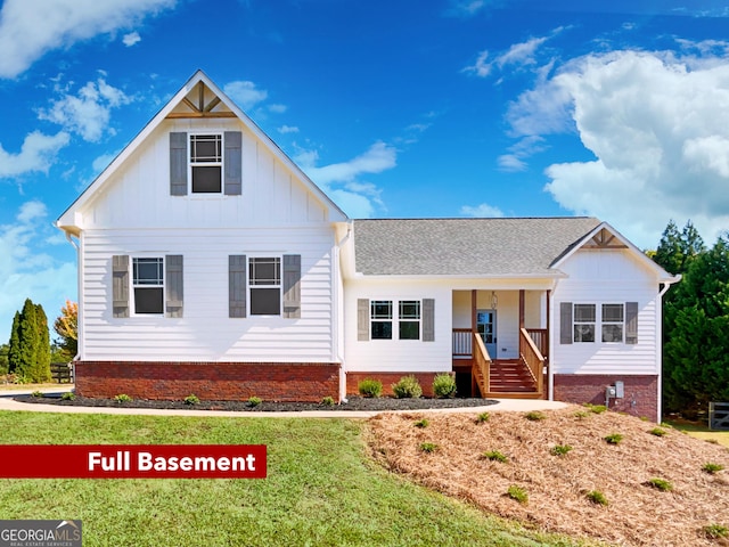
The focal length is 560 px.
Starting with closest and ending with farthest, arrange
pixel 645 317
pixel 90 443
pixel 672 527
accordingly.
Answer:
pixel 672 527 < pixel 90 443 < pixel 645 317

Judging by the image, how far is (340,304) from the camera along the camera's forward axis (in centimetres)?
1589

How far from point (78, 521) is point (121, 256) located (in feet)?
29.0

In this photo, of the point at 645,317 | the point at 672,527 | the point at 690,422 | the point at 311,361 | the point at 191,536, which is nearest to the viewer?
the point at 191,536

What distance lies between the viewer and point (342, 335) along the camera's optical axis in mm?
17250

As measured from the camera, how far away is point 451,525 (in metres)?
7.20

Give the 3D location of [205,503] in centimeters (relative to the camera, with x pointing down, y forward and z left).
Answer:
(306, 745, 212)

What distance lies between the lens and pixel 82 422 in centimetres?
1116

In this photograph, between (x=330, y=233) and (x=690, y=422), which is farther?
(x=690, y=422)

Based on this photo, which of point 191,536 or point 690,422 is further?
point 690,422

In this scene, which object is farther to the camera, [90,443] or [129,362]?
[129,362]

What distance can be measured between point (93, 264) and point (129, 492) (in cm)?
843

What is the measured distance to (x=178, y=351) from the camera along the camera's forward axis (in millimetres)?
14391

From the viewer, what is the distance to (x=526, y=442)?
10641 millimetres

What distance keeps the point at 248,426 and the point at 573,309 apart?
473 inches

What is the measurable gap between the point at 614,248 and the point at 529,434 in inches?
385

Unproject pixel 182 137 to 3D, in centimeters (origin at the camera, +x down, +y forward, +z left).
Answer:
(-350, 1441, 468)

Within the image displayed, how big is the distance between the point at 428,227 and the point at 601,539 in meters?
16.0

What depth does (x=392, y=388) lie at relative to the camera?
1683 cm

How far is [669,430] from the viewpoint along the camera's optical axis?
13.2 m

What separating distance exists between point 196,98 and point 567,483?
12213 mm

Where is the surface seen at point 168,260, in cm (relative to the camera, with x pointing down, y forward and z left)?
(-34, 1446, 508)

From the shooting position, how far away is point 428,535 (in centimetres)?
690
